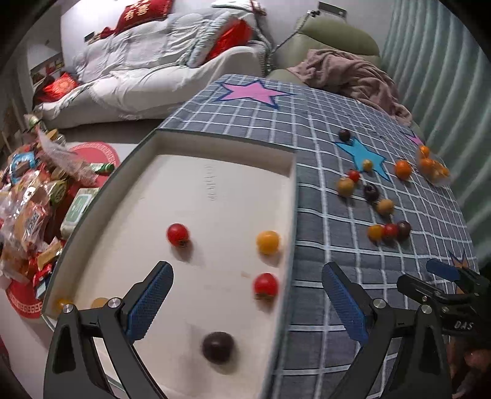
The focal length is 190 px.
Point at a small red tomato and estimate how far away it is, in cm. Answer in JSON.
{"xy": [178, 234], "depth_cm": 16.1}
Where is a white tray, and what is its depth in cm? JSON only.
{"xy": [230, 189], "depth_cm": 22.2}
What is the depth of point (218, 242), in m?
0.181
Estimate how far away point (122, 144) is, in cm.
113.7
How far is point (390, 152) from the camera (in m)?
0.335
